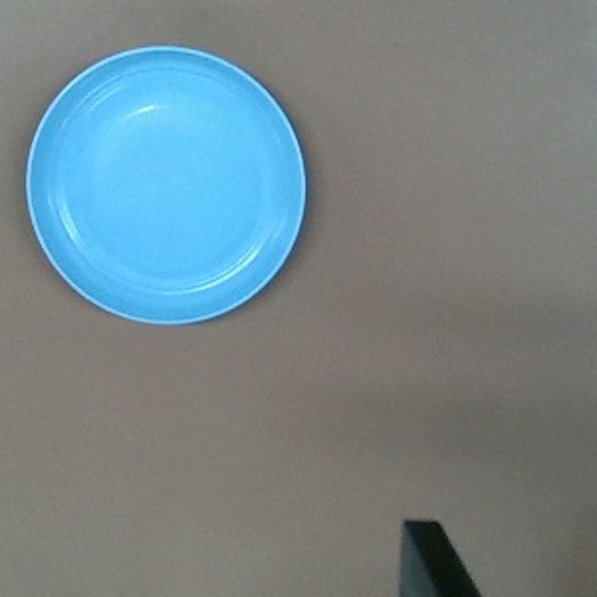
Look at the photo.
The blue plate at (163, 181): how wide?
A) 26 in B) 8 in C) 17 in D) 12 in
B

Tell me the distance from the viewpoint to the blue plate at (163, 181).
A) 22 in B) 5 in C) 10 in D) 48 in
A

